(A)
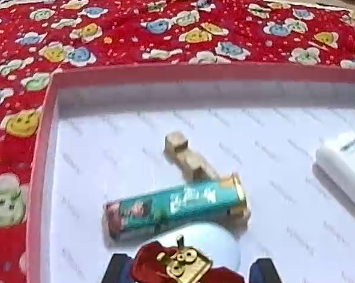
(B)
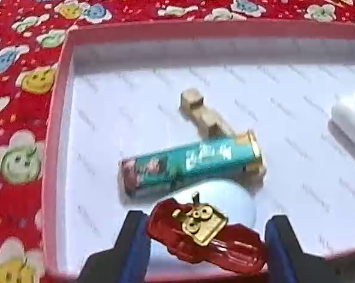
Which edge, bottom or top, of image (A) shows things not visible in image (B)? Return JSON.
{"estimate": "top"}

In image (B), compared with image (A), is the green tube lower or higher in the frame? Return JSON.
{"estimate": "higher"}

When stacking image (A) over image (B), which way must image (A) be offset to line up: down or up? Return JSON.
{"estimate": "up"}

